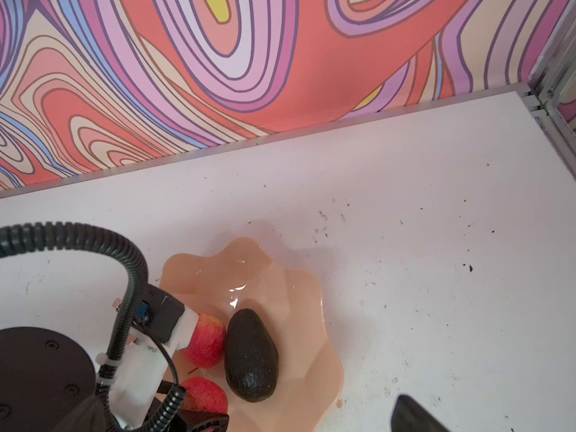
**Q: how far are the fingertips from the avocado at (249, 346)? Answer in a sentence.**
The gap is 23.7 centimetres.

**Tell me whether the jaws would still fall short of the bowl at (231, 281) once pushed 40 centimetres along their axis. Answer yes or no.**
no

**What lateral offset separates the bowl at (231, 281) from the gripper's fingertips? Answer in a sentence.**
That's 1.3 centimetres to the left.

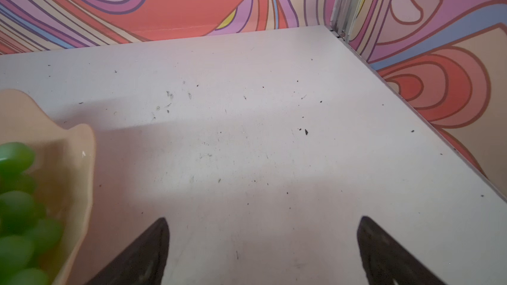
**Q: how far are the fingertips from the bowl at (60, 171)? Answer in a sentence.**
The gap is 16.2 centimetres.

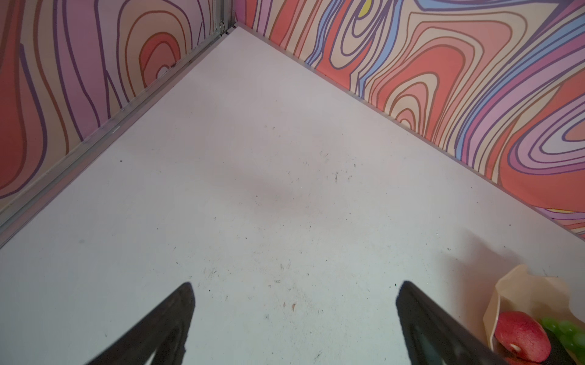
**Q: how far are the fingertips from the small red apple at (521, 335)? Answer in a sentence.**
The gap is 41.6 centimetres.

